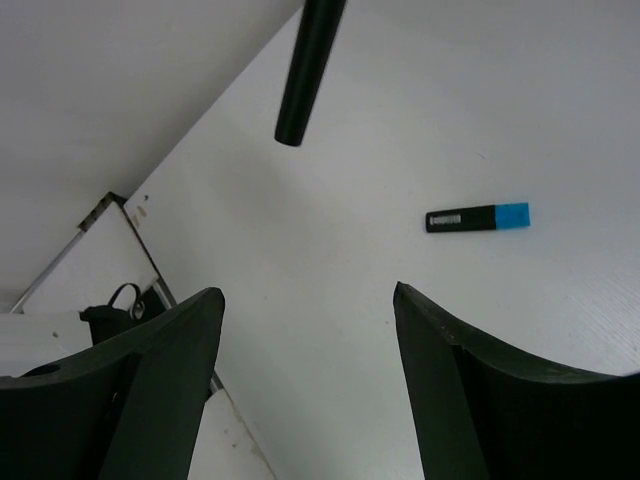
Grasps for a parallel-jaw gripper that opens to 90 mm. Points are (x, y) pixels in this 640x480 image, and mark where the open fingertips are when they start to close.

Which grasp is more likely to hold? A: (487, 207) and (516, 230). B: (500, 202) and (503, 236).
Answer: B

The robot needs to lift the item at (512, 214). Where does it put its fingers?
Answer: [[474, 200], [475, 242]]

